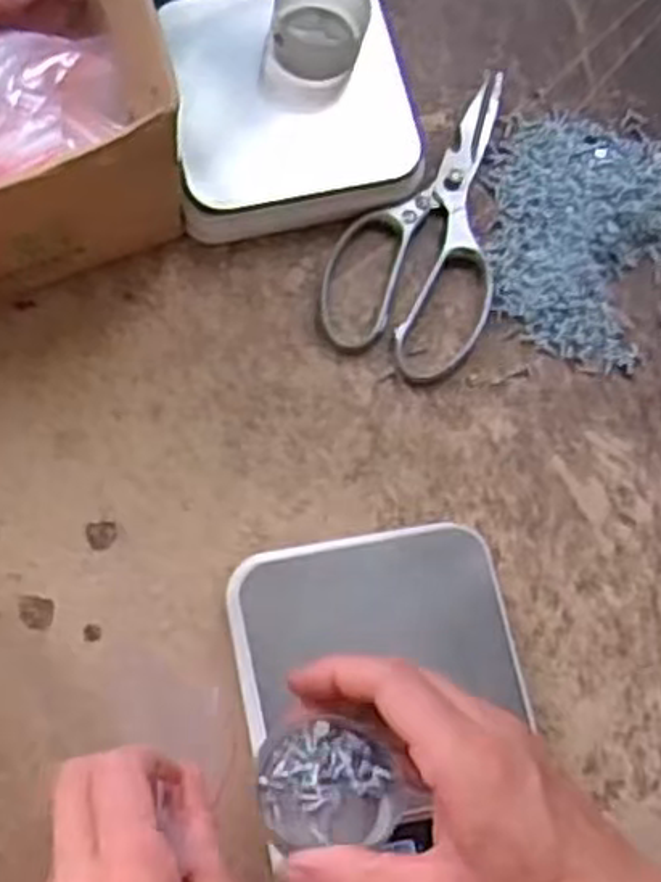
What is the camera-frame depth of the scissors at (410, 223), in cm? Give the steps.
Edge pixels: (494, 72), (371, 346)
Physical size across the line of sight ≈ 17.9 cm
Size in pixels = √((494 − 371)² + (346 − 72)²) = 300 px
Focal length ≈ 1050 px
Distance from the camera = focal length × physical size / size in pixels = 1050 × 17.9 / 300 = 62.6 cm
